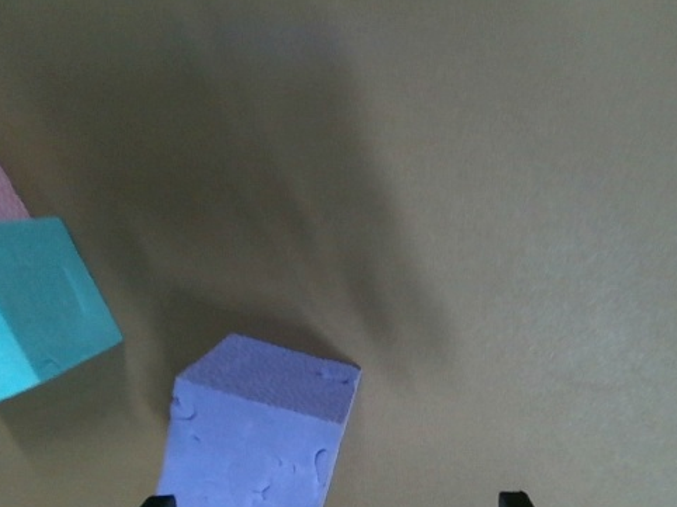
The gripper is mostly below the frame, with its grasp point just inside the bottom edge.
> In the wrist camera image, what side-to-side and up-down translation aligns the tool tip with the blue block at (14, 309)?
Move 11.8 centimeters to the left and 5.4 centimeters up to align with the blue block at (14, 309).
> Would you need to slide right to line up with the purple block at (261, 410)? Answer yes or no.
no
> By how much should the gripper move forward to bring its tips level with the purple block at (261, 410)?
2.4 centimeters along the approach axis.
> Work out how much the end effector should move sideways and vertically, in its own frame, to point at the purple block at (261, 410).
To line the gripper up with the purple block at (261, 410) in its own frame, it should move 2.8 centimeters to the left and 2.1 centimeters up.
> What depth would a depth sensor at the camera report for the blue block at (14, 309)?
About 19.3 centimeters from the camera.
